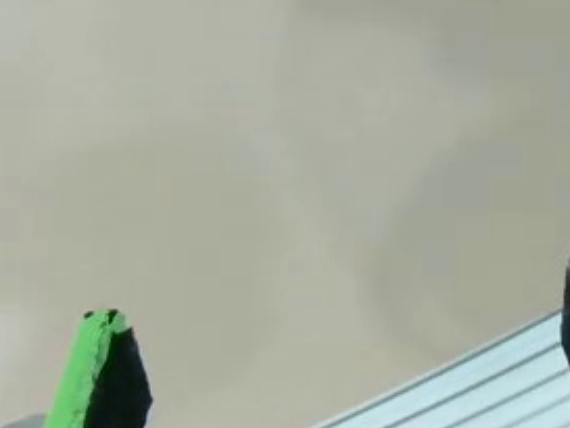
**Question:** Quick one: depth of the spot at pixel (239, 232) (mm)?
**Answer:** 470

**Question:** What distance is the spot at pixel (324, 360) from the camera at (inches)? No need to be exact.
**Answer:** 20

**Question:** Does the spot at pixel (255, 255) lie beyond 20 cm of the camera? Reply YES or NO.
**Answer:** YES

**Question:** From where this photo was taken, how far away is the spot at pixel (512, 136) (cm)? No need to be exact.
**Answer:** 41

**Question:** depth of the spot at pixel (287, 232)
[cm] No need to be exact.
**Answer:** 46

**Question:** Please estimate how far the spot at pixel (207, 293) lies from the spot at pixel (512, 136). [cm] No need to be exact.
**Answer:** 22

